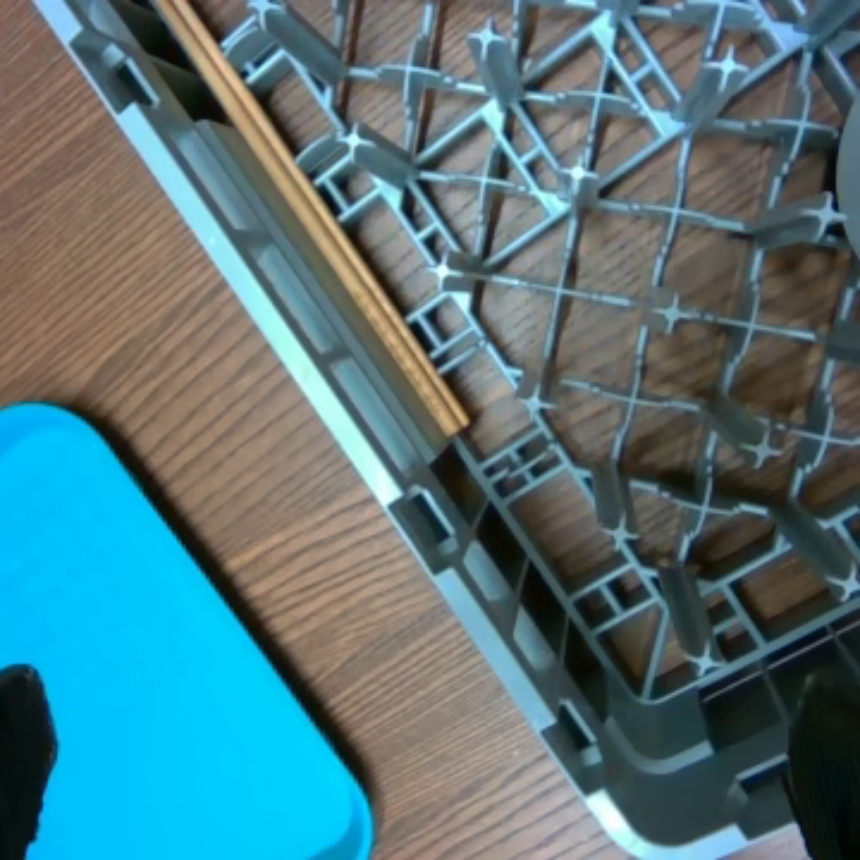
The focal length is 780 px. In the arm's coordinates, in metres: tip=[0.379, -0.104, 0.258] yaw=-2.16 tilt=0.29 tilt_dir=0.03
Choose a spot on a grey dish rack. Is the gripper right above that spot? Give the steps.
Grey dish rack: at (660, 732)
Spot straight below the gripper: (521, 396)
Gap right in the picture ~ 0.063 m
Gap up in the picture ~ -0.135 m
Picture right, in the arm's axes = (cos(yaw), sin(yaw)) = (cos(-2.16), sin(-2.16)) = (-0.556, -0.831)
Picture up, in the arm's axes = (-sin(yaw), cos(yaw)) = (0.831, -0.556)
Move = gap right * picture right + gap up * picture up = 0.063 * (-0.556, -0.831) + (-0.135) * (0.831, -0.556) = (-0.147, 0.023) m
Goal = tip + move = (0.379, -0.104) + (-0.147, 0.023) = (0.232, -0.081) m
Length of the move = sqrt((-0.147)**2 + 0.023**2) = 0.149 m
Lined up (within 0.02 m)? 0.149 >= 0.02, so no
